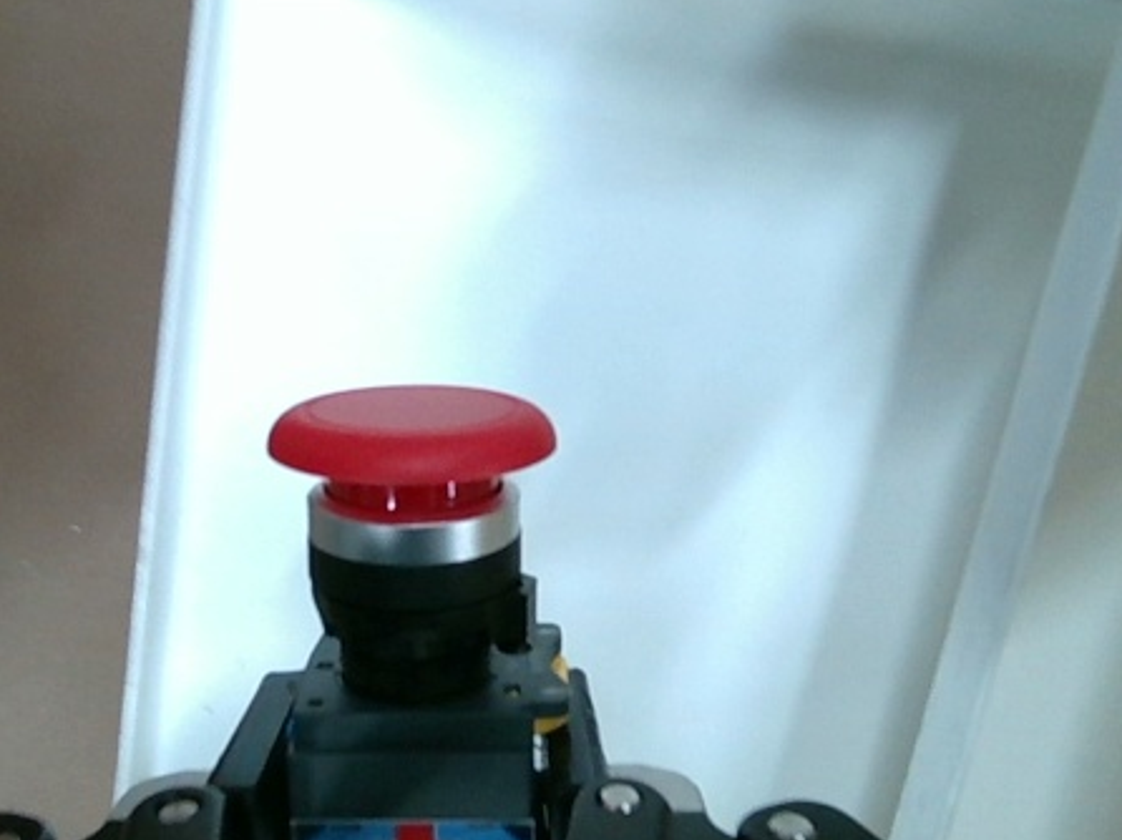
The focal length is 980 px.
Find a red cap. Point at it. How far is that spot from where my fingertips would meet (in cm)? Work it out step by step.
Where the fingertips would meet: pixel (422, 720), depth ≈ 16.4 cm
Red cap: pixel (398, 451), depth ≈ 13.2 cm
Forward = object depth - fingertip depth = 13.2 - 16.4 = -3.2 cm
Right of the fingertips ≈ -0.1 cm
Down from the fingertips ≈ -4.8 cm
Total distance = √(forward² + right² + down²) = √((-3.2)² + (-0.1)² + (-4.8)²) = 5.8 cm
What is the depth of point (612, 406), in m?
0.250
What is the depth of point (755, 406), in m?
0.251
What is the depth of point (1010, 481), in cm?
16.4
